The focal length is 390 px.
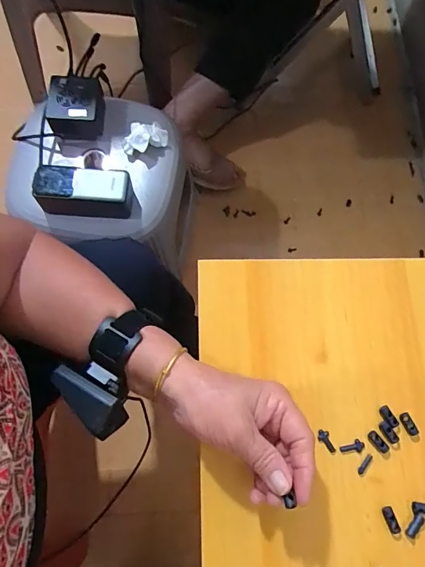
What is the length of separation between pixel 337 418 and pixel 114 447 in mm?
540

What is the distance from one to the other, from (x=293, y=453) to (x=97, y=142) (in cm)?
51.8

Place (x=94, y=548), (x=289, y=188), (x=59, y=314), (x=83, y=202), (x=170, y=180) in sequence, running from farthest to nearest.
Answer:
(x=289, y=188) > (x=94, y=548) > (x=170, y=180) > (x=83, y=202) > (x=59, y=314)

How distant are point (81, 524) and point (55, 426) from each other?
0.17 meters

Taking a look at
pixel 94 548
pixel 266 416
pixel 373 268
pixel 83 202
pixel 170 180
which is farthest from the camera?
pixel 94 548

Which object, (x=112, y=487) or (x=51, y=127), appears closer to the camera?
(x=51, y=127)

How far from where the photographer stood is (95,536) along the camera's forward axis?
70.8cm

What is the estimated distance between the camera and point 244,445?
0.860 ft

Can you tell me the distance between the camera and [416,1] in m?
1.01

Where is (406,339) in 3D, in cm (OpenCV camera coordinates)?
(17.3, 5.0, 34.8)

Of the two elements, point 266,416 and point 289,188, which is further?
point 289,188

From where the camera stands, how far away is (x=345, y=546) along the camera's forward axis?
300 mm

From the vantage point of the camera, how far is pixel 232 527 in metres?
0.30

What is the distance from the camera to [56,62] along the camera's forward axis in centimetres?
102.6

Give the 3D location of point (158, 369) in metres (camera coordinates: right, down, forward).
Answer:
(-0.041, 0.065, 0.292)

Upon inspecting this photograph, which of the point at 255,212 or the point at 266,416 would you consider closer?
the point at 266,416

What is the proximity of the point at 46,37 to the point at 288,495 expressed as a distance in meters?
1.11

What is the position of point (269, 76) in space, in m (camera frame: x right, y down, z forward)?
(0.130, -0.476, 0.896)

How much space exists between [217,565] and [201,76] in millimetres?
821

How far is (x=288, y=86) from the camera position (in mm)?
986

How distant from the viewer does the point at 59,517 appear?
68.8 centimetres

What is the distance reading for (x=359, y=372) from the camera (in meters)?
0.34

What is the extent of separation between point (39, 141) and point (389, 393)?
56.9 cm
